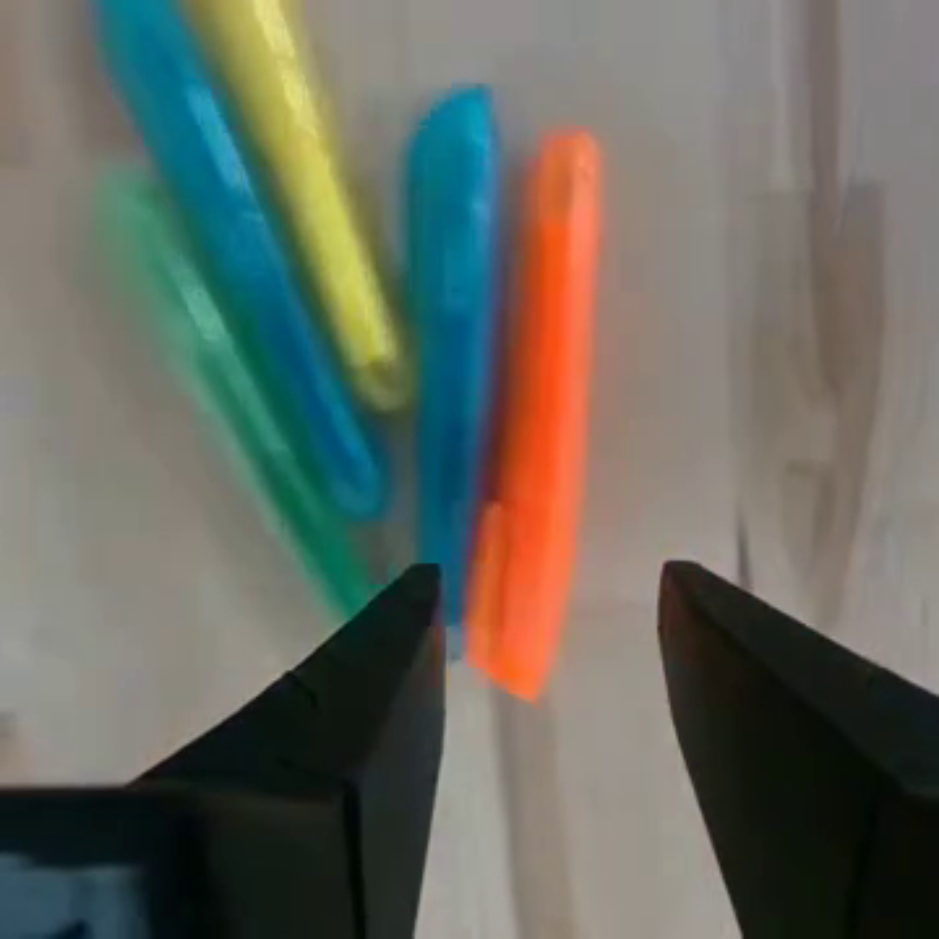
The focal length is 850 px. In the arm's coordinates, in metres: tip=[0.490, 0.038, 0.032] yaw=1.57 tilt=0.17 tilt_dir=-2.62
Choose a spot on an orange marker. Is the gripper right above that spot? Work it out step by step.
Orange marker: pixel (530, 517)
Going straight down, the gripper lands at: (570, 546)
Gap right in the picture ≈ -0.007 m
Gap up in the picture ≈ 0.004 m
Picture right, in the arm's axes = (cos(yaw), sin(yaw)) = (cos(1.57), sin(1.57)) = (0.001, 1.000)
Picture up, in the arm's axes = (-sin(yaw), cos(yaw)) = (-1.000, 0.001)
Move = gap right × picture right + gap up × picture up = -0.007 × (0.001, 1.000) + 0.004 × (-1.000, 0.001) = (-0.004, -0.007) m
Goal = tip + move = (0.490, 0.038) + (-0.004, -0.007) = (0.486, 0.031) m
Distance to move = √((-0.004)² + (-0.007)²) = 0.008 m
Lined up (within 0.02 m)? 0.008 < 0.02, so yes
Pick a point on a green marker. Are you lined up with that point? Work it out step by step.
Green marker: pixel (217, 374)
Going straight down, the gripper lands at: (570, 546)
Gap right in the picture ≈ -0.056 m
Gap up in the picture ≈ 0.026 m
Picture right, in the arm's axes = (cos(yaw), sin(yaw)) = (cos(1.57), sin(1.57)) = (0.001, 1.000)
Picture up, in the arm's axes = (-sin(yaw), cos(yaw)) = (-1.000, 0.001)
Move = gap right × picture right + gap up × picture up = -0.056 × (0.001, 1.000) + 0.026 × (-1.000, 0.001) = (-0.026, -0.056) m
Goal = tip + move = (0.490, 0.038) + (-0.026, -0.056) = (0.464, -0.018) m
Distance to move = √((-0.026)² + (-0.056)²) = 0.062 m
Lined up (within 0.02 m)? 0.062 ≥ 0.02, so no
